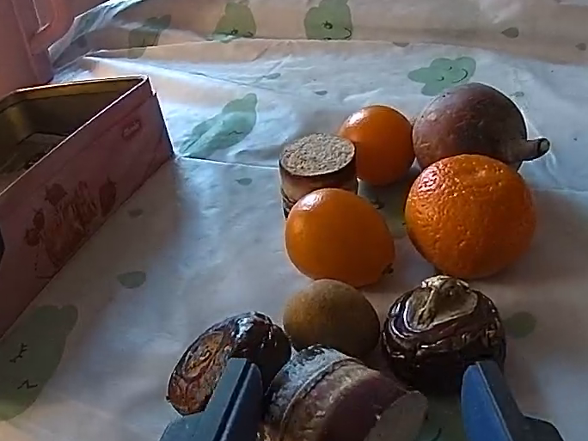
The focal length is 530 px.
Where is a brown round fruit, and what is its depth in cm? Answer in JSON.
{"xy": [469, 126], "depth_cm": 20.1}
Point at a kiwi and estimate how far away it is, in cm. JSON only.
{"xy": [332, 315], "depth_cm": 15.4}
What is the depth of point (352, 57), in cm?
38.5
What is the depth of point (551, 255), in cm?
18.9
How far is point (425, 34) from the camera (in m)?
0.390
